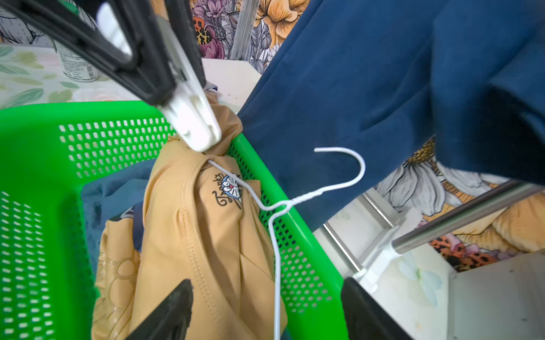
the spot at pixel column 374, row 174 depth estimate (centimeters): 21.0
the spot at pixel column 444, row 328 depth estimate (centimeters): 33.3
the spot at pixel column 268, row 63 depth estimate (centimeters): 67.1
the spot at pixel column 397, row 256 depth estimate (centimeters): 32.5
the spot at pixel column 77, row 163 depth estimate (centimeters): 22.7
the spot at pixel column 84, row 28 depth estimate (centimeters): 6.6
